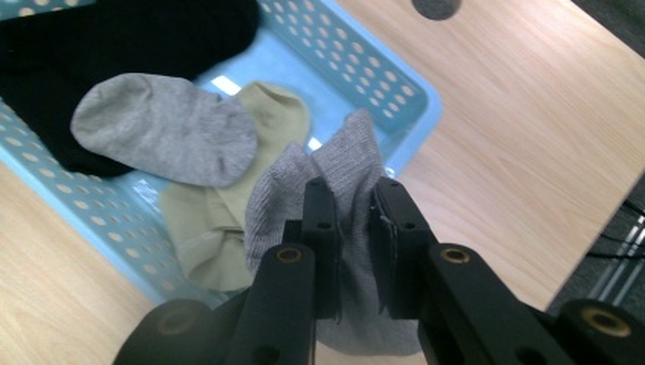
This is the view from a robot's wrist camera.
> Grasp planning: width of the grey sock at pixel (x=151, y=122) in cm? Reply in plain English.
That'd be about 8.0 centimeters.
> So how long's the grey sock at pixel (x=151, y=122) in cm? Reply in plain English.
I'd say 13.7 centimeters.
